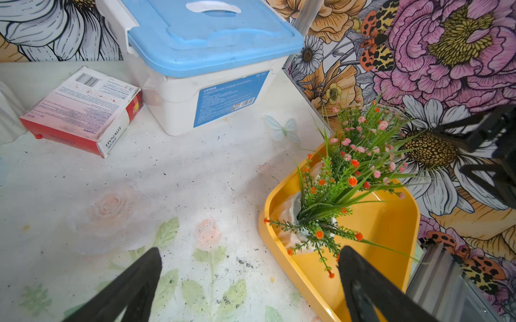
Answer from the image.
Input: Break down the path from the hand to the blue lid into its three gripper-frame parts. Give it in cm. Round it. Write numbers in words.
Output: Left: six centimetres; up: twelve centimetres; forward: twenty-six centimetres.
Input: How much distance separates the camera from the potted gypsophila? Give it in cm. Round it. Write numbers in words.
Output: Twenty-six centimetres.
Input: How do I reposition the tool tip sideways and up or down so it's aimed at the small red-and-white carton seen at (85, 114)? Give it in cm. Round it. Write numbers in words.
Output: Left: twenty-seven centimetres; up: one centimetre.
Input: How should I move, left or right, to get my gripper in line with the potted gypsophila?
Output: Right.
